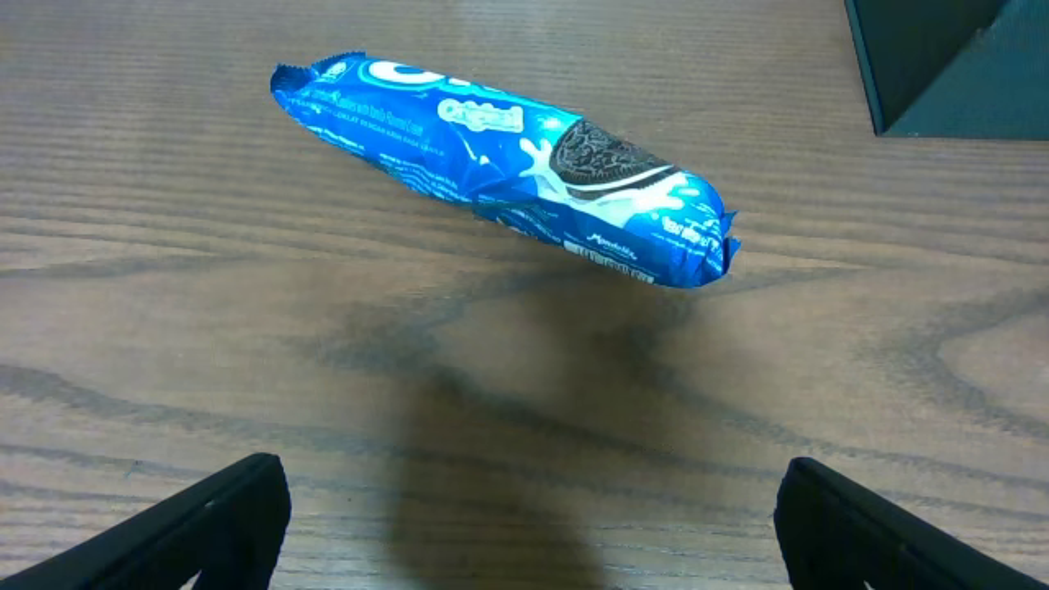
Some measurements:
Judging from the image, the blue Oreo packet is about 0.183 m long.
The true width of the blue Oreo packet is 0.048 m.
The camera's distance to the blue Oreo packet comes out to 0.194 m.
